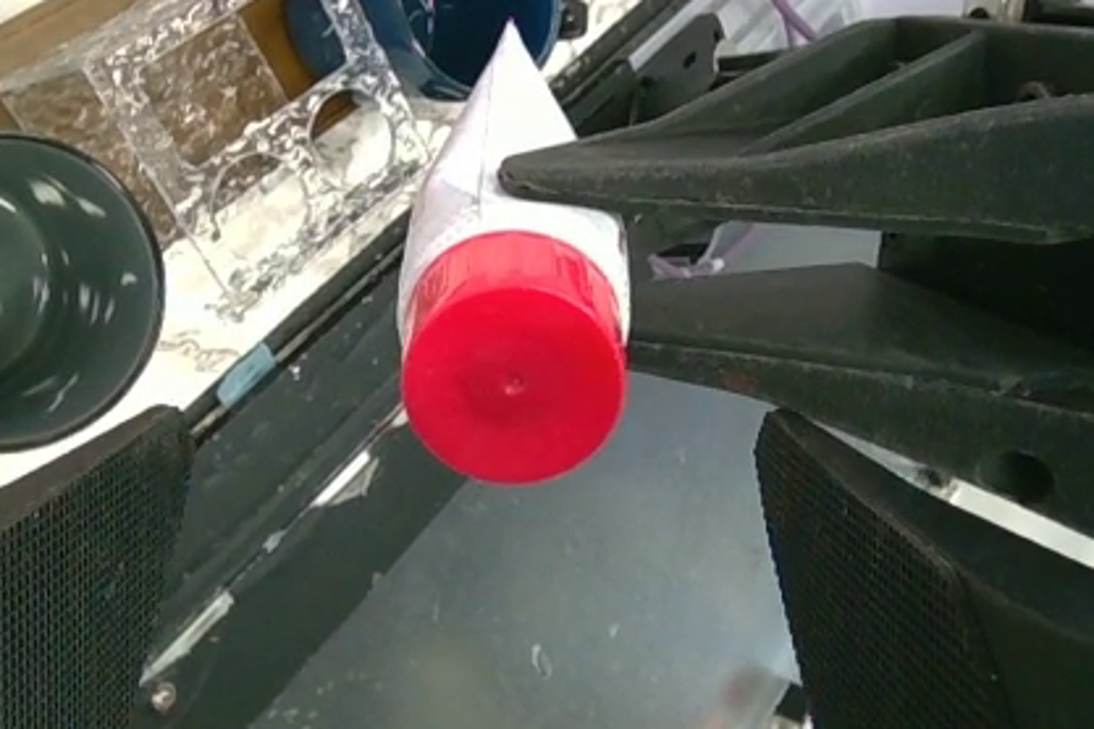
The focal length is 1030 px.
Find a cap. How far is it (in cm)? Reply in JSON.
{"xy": [518, 344], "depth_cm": 11.9}
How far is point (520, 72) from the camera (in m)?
0.205
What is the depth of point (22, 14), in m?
0.371
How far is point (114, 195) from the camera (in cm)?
30.9
